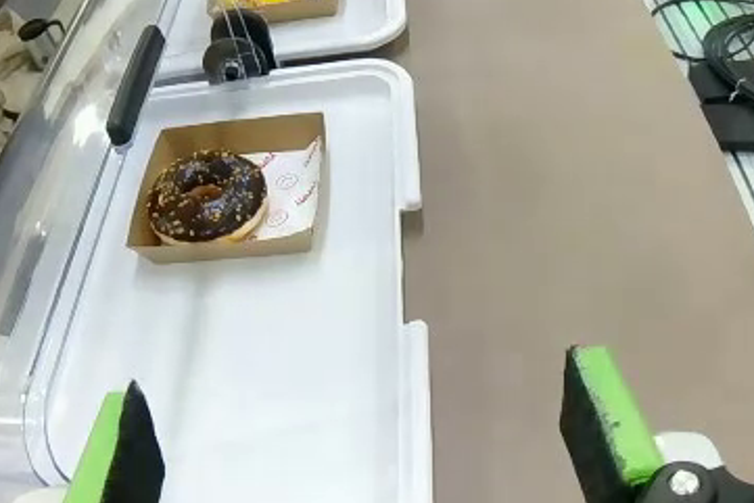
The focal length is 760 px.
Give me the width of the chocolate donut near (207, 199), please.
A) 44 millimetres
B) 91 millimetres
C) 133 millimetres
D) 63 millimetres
B
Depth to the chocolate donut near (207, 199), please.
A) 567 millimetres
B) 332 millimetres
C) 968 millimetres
A
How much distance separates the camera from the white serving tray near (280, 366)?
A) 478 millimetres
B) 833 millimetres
A
